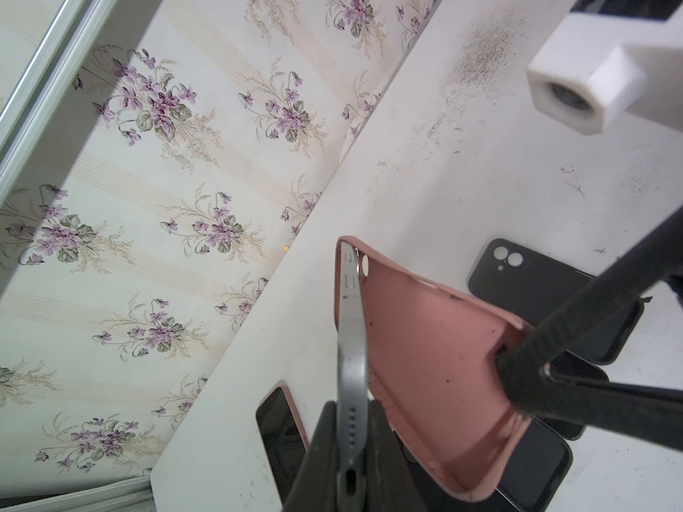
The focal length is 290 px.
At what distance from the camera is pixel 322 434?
7.7 cm

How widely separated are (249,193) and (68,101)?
25.2 centimetres

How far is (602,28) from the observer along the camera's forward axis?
8.6cm

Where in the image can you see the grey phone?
(351, 337)

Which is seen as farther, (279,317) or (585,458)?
(279,317)

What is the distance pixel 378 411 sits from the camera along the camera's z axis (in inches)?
3.37

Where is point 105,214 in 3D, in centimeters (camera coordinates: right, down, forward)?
(-34.9, -5.7, 44.3)

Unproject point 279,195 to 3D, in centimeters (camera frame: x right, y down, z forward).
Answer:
(-12.2, -11.2, 57.6)

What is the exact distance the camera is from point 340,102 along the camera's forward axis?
22.55 inches

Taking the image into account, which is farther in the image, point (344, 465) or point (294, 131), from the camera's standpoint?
point (294, 131)

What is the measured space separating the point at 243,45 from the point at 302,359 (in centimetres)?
47.7

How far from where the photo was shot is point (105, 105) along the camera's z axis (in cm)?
39.6

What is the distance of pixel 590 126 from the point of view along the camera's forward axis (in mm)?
106

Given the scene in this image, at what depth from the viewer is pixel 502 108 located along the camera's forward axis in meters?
0.409

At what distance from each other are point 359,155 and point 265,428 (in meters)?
0.478

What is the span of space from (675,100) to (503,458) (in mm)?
129

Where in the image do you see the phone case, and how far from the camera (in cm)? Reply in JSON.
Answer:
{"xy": [433, 369], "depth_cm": 11.3}

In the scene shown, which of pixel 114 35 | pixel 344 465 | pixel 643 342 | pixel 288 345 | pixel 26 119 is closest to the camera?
pixel 344 465

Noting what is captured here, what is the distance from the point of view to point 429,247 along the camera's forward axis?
0.410m
